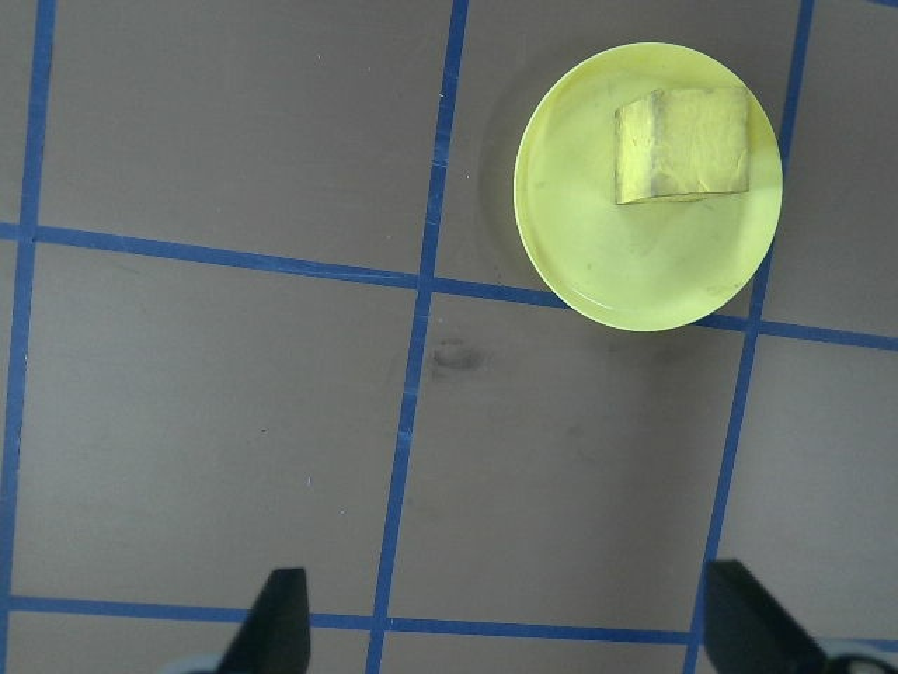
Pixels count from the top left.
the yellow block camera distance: 376 millimeters
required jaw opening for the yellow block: 83 millimeters
